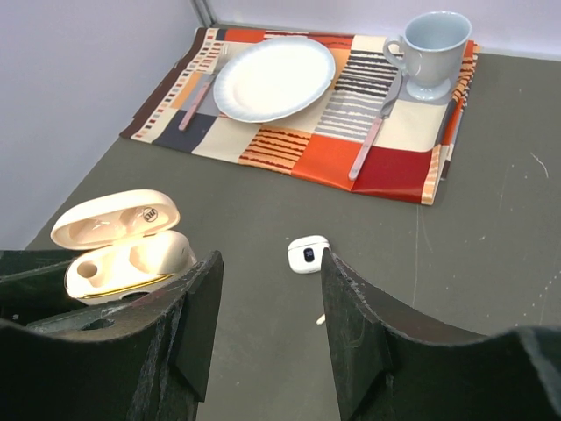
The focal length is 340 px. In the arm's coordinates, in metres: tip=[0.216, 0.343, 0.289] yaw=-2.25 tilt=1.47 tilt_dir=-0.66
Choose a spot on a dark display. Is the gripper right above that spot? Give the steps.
Dark display: at (307, 254)
Going straight down, the gripper lands at: (332, 369)
Error right in the picture ≈ -0.016 m
Error up in the picture ≈ 0.125 m
Picture right, in the arm's axes = (cos(yaw), sin(yaw)) = (cos(-2.25), sin(-2.25)) = (-0.628, -0.778)
Picture up, in the arm's axes = (-sin(yaw), cos(yaw)) = (0.778, -0.628)
Move = error right · picture right + error up · picture up = -0.016 · (-0.628, -0.778) + 0.125 · (0.778, -0.628) = (0.107, -0.066) m
New position = tip + move = (0.216, 0.343) + (0.107, -0.066) = (0.323, 0.277) m
Distance to move = √(0.107² + (-0.066)²) = 0.126 m
Lined up (within 0.02 m)? 0.126 ≥ 0.02, so no
